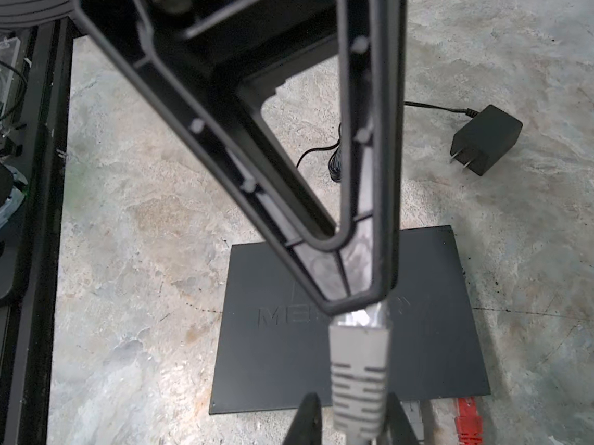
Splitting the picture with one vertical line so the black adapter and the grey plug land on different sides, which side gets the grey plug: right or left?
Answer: left
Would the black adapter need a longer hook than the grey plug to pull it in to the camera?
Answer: yes
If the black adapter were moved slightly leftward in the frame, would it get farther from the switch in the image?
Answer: no
